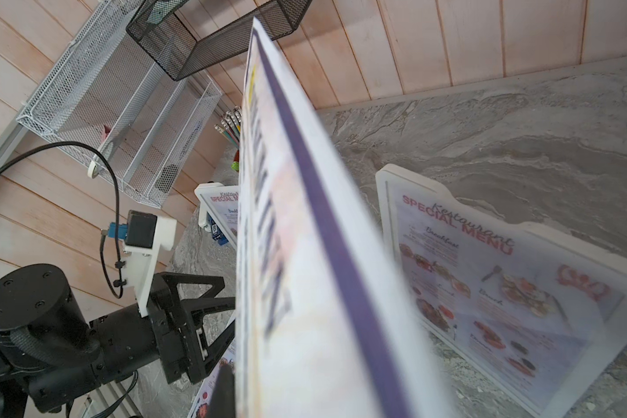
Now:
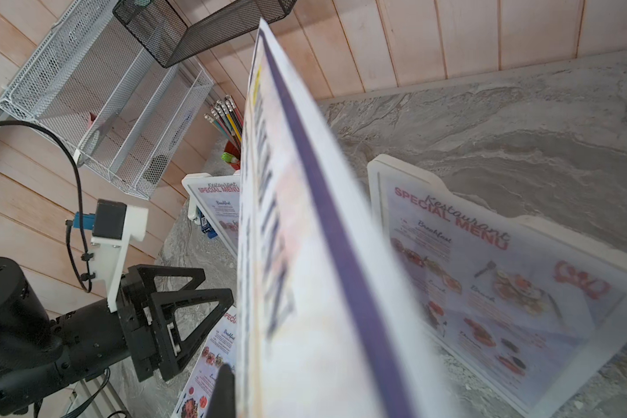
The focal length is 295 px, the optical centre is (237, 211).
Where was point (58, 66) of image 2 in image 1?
[74, 82]
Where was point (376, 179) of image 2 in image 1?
[385, 187]
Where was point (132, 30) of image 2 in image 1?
[144, 46]
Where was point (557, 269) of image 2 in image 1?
[560, 272]
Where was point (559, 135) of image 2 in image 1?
[564, 141]
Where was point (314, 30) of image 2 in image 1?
[320, 41]
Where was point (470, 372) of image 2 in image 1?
[481, 375]
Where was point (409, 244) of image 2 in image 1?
[418, 249]
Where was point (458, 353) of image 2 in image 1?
[469, 356]
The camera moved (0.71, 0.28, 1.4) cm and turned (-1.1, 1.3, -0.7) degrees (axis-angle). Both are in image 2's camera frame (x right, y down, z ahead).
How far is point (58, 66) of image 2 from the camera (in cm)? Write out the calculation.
Same point in image 1: (74, 82)
Lens distortion: small, but non-square pixels can throw off triangulation
Depth by eye ≈ 53.6 cm
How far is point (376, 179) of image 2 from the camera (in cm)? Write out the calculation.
Same point in image 1: (385, 187)
Lens distortion: small
With the camera's turn undone = (385, 187) rotated by (1.1, -1.3, 0.7) degrees = (377, 183)
Shift in y = 183 - 179 = 4 px, too small to triangulate
Depth by eye ≈ 26.2 cm
